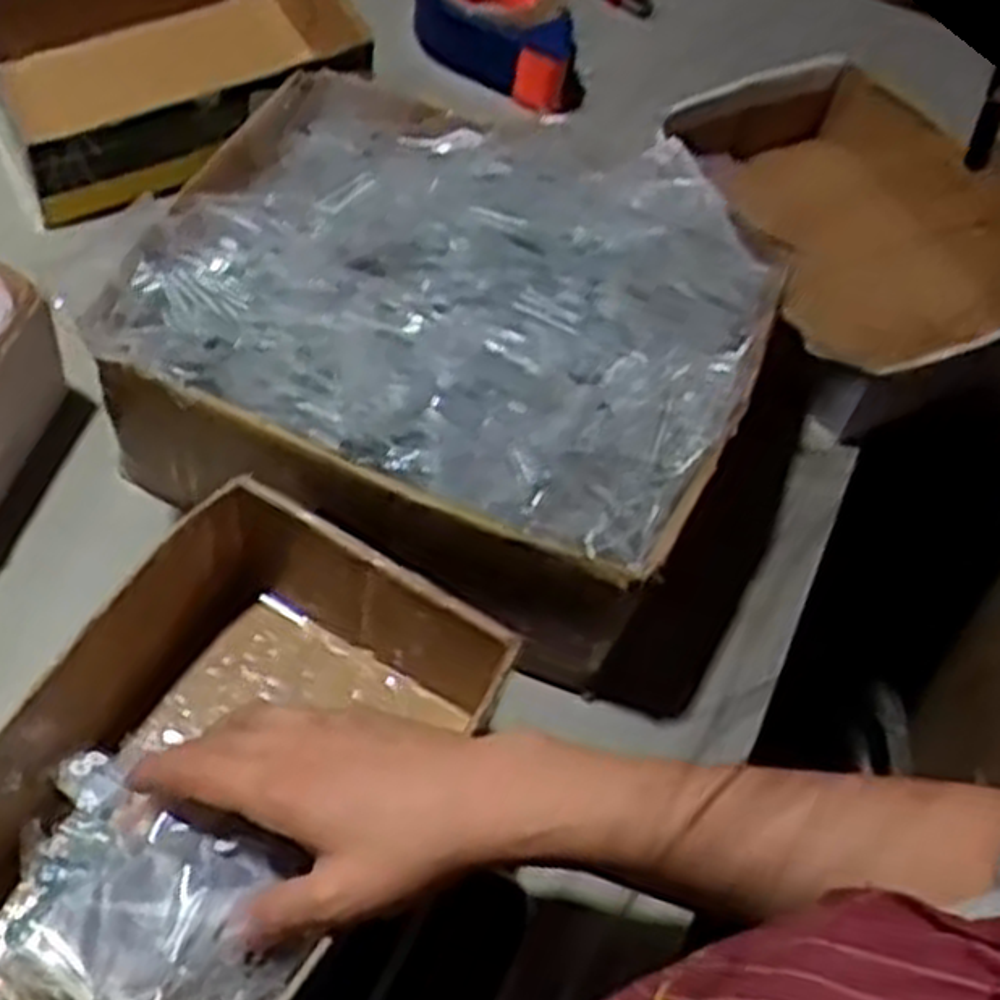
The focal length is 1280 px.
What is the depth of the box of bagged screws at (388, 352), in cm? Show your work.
Edge pixels: (90, 248), (755, 384)
Actual span ≈ 36.9 cm
Span in pixels = sqrt((755 - 90)^2 + (384 - 248)^2) = 679 px
Distance = focal length * actual span / span in pixels = 1280 * 36.9 / 679 = 69.6 cm
